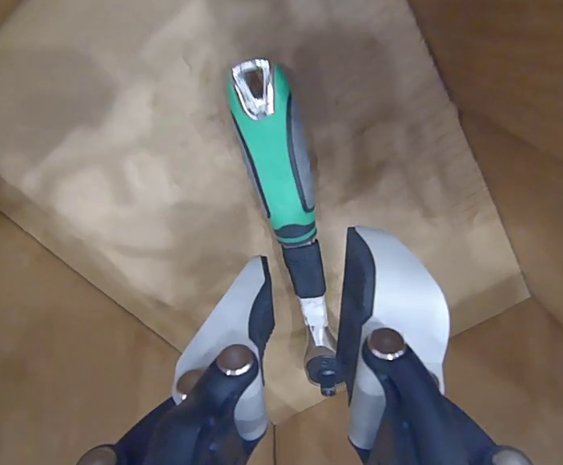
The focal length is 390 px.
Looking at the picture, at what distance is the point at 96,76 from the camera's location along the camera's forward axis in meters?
0.186

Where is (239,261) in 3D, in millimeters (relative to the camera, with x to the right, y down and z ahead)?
(-24, 19, 235)

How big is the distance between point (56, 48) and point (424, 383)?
0.201 meters

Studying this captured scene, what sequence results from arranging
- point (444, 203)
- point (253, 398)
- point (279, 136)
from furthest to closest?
point (444, 203), point (279, 136), point (253, 398)

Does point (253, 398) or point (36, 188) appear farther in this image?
point (36, 188)

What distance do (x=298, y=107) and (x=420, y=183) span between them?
0.081 meters

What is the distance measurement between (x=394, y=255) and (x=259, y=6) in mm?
129

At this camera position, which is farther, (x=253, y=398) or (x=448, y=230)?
(x=448, y=230)

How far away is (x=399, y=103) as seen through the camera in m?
0.190

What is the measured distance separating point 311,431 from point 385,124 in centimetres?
22.5

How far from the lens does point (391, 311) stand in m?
0.093

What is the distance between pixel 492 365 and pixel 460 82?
6.89 inches

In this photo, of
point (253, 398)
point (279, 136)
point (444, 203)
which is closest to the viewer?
point (253, 398)

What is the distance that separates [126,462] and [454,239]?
0.692 ft

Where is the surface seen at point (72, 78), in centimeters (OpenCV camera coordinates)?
(-9.6, -6.9, 18.7)

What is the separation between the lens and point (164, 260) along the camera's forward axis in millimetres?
233

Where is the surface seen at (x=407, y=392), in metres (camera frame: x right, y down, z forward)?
(0.024, 0.032, 0.072)

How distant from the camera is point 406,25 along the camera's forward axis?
0.172 m

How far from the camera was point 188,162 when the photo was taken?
20.5 centimetres

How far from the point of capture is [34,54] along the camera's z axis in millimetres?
182

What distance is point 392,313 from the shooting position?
92 mm

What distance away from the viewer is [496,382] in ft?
0.724
